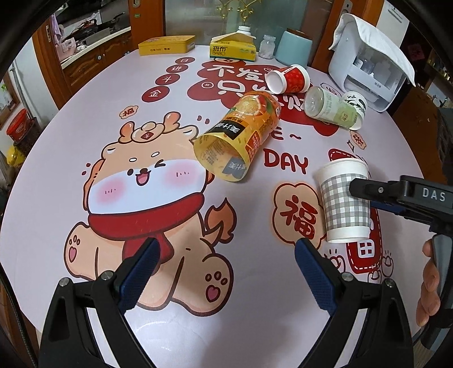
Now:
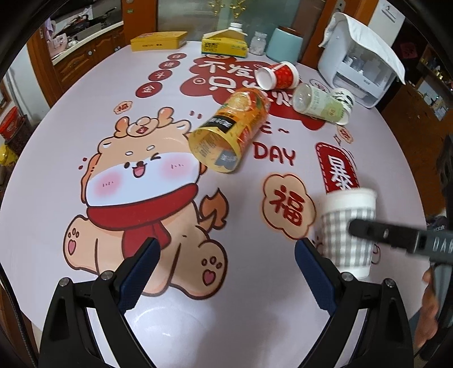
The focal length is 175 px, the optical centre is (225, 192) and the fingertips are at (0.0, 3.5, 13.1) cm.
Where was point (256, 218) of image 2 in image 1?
[266, 231]
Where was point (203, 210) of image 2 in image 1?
[209, 222]
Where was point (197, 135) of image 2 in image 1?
[203, 141]
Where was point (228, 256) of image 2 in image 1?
[233, 272]
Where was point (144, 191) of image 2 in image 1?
[147, 200]
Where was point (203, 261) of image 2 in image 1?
[207, 276]
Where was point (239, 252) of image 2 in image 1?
[246, 268]
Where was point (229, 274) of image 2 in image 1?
[234, 290]
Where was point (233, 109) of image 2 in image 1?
[241, 114]
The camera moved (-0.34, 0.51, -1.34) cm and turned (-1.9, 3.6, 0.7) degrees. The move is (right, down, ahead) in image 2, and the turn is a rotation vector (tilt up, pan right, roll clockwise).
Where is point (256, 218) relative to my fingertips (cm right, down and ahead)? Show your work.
In image 1: (266, 231)
Lens distortion: small
Without the rotation = (266, 231) rotated by (1.9, -3.6, -0.7) degrees = (255, 224)
Shift in y = 224 - 218 = 6 px, too small to triangulate
Depth ≈ 19.8 cm
Right of the camera ≈ 3.6 cm
Down from the camera ≈ 3.1 cm
From the fingertips = (right, down, depth) - fingertips = (3.6, 3.1, 19.8) - (0.0, 3.5, 13.1) = (3.6, -0.4, 6.7) cm
Between the fingers? no
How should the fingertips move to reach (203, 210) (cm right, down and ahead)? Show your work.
In image 1: (209, 222)
Lens distortion: small
Without the rotation = (209, 222) rotated by (1.9, -3.6, -0.7) degrees = (198, 217)
Shift in y = 217 - 210 = 7 px, too small to triangulate
Depth ≈ 19.2 cm
Right of the camera = (x - centre x) · depth / focal length = (203 - 225) · 19.2 / 175 = -2.4 cm
Down from the camera = (y - centre y) · depth / focal length = (210 - 192) · 19.2 / 175 = 2.0 cm
From the fingertips = (right, down, depth) - fingertips = (-2.4, 2.0, 19.2) - (0.0, 3.5, 13.1) = (-2.4, -1.5, 6.1) cm
Between the fingers? no
